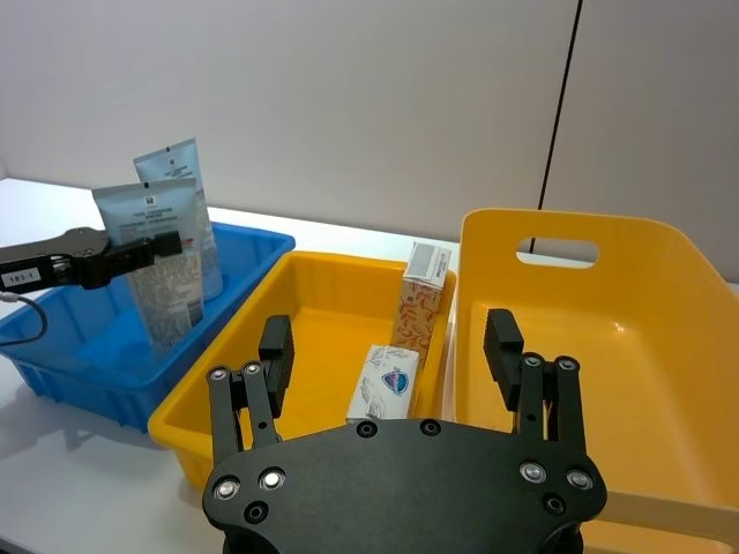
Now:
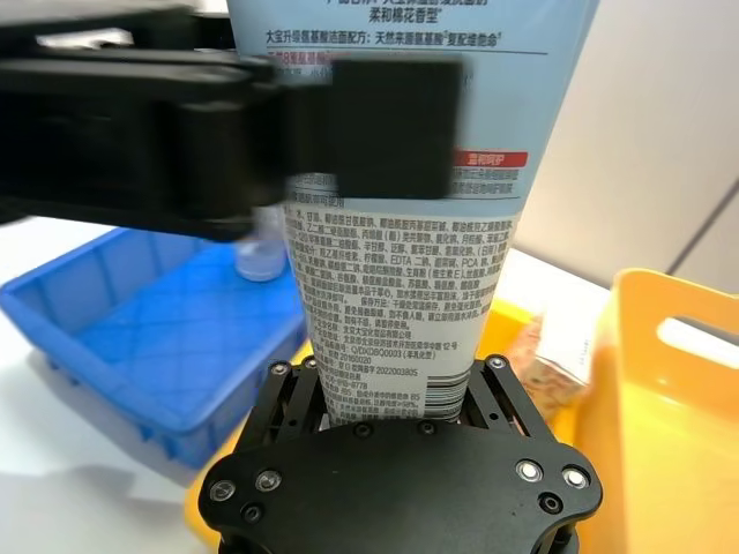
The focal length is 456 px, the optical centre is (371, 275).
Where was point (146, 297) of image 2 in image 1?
[107, 331]
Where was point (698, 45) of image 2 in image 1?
[478, 49]
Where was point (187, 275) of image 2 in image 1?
hidden
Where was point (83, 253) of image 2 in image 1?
[50, 296]
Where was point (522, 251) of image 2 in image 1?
[421, 236]
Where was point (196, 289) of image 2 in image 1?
hidden
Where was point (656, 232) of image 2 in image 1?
[510, 191]
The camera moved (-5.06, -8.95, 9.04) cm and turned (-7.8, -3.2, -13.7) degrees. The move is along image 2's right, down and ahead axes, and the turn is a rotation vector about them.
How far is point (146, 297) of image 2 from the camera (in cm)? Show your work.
In image 1: (107, 331)
Lens distortion: small
Corrected for the turn = (107, 331) rotated by (7.8, 3.2, 13.7) degrees = (141, 209)
Shift in y = 209 - 297 = -88 px
Pixels from centre = 209 - 275 = -66 px
Depth = (focal length × move down - pixels from centre × move ahead) / shift = (456 × (-8.95) - (-66) × 9.04) / (-88) = (-4081.2 - (-596.64)) / (-88) = -3484.56 / (-88) = 39.6 cm
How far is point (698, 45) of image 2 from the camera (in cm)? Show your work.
In image 1: (478, 49)
Lens distortion: small
Corrected for the turn = (478, 49) rotated by (7.8, 3.2, 13.7) degrees = (578, 0)
Shift in x = 578 - 698 = -120 px
Pixels from centre = 578 - 371 = 207 px
Depth = (focal length × move right - pixels from centre × move ahead) / shift = (456 × (-5.06) - 207 × 9.04) / (-120) = (-2307.36 - 1871.28) / (-120) = -4178.64 / (-120) = 34.8 cm
